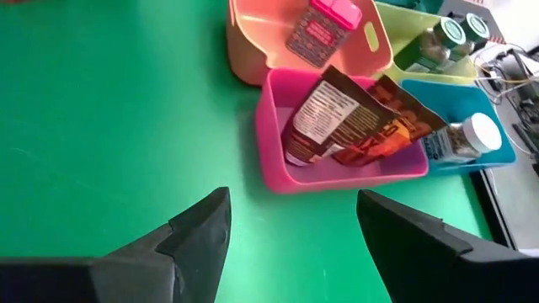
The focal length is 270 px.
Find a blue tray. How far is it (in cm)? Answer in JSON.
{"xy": [456, 101], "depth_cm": 44.1}
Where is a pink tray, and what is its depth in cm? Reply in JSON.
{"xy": [289, 179], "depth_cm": 24.3}
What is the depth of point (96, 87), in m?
0.273
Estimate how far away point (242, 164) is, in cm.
30.1
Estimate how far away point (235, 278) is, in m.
0.255
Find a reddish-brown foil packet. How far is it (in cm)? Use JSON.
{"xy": [341, 116], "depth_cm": 26.2}
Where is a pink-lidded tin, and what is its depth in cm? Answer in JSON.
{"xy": [330, 19], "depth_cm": 32.8}
